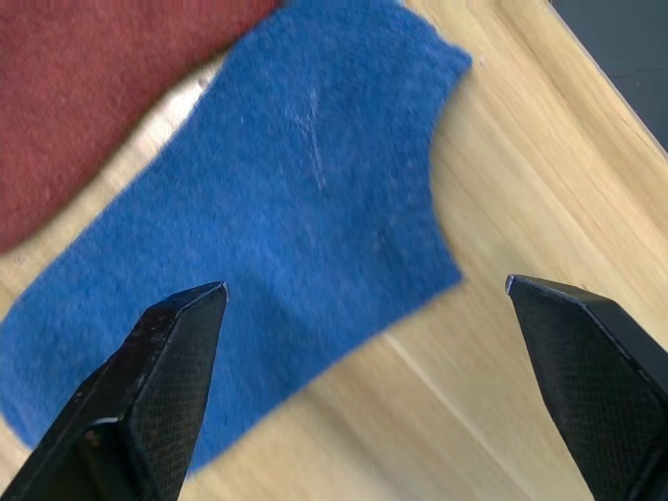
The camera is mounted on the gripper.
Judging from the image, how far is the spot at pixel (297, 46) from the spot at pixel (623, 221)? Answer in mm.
approximately 121 millimeters
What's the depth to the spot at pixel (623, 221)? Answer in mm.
approximately 136 millimeters
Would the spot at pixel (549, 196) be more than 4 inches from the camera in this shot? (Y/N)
Y
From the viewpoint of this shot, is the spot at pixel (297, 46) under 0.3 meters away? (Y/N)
Y
